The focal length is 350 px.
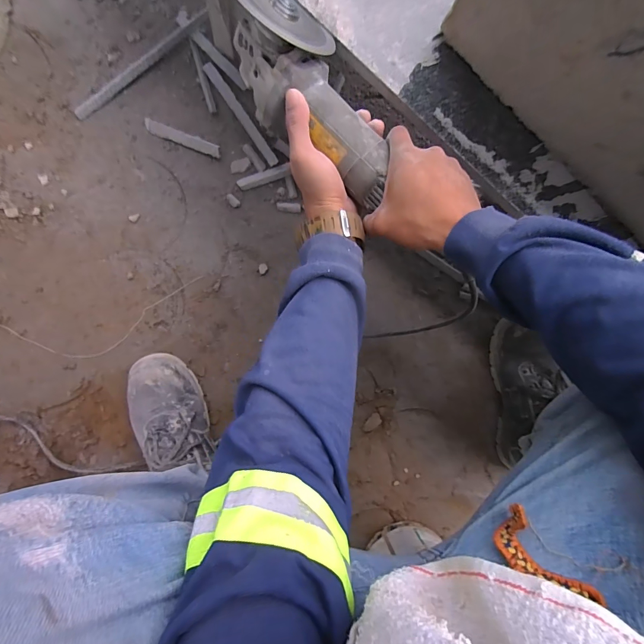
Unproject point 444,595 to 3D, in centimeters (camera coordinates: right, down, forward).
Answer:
(7.6, 17.0, 22.0)

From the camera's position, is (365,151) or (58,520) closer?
(58,520)

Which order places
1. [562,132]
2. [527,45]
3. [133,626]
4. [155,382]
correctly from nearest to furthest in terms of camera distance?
[133,626] → [527,45] → [562,132] → [155,382]

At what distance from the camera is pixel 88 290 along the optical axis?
0.566 metres

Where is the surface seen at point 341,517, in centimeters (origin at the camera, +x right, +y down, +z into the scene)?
(1.4, 14.3, 25.8)

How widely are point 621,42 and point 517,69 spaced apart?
3.47 inches

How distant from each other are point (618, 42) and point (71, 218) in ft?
2.239

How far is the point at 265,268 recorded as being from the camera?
0.596 meters

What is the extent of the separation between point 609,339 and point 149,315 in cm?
58.4

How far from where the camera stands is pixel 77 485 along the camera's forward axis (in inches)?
10.99

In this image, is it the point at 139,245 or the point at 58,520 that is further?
the point at 139,245

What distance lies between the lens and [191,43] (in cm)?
57.1

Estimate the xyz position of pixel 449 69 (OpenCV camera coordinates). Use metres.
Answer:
(0.131, -0.259, 0.363)

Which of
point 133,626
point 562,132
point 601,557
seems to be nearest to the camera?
point 133,626

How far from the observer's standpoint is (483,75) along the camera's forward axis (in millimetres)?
361

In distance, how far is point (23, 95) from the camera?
555mm

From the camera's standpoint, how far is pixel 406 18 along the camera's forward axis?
0.354 meters

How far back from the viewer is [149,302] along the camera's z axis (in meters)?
0.582

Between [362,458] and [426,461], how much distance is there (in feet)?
0.397

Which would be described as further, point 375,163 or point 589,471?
point 375,163

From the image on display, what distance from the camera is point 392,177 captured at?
316 millimetres

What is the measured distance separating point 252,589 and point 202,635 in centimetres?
2.9

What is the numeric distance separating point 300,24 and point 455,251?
0.250 meters
